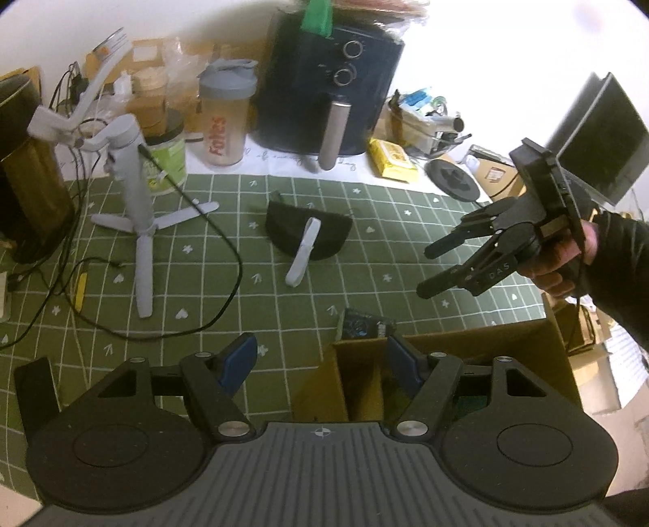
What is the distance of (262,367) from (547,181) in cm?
35.2

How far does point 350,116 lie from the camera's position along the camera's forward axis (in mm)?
514

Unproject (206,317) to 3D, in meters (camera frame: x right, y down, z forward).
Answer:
(-0.142, 0.057, 0.349)

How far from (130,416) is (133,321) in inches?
12.82

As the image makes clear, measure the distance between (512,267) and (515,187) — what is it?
22.69 inches

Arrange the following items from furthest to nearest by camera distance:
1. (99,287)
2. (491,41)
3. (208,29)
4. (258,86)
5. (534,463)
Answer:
(491,41) > (208,29) > (258,86) > (99,287) > (534,463)

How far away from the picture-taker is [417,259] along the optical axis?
0.50 m

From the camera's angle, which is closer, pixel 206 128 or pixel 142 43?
pixel 206 128

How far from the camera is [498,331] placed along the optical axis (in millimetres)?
240

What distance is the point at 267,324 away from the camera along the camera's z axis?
0.37m

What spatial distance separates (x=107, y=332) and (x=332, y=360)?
294 millimetres

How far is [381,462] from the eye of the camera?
4.9 centimetres

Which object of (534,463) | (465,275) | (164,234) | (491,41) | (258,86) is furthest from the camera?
(491,41)

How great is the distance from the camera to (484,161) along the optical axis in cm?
102.7

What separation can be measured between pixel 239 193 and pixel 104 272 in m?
0.25

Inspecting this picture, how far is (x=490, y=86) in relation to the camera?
2.596 feet

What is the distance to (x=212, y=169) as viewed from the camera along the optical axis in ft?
1.64

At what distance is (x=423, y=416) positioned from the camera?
0.06 meters

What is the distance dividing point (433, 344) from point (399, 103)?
0.55 m

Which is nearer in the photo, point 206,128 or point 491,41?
point 206,128

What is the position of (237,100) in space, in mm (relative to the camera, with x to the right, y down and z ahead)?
(-128, -257, 391)

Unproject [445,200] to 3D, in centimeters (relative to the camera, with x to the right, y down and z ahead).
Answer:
(27.9, -16.1, 62.9)
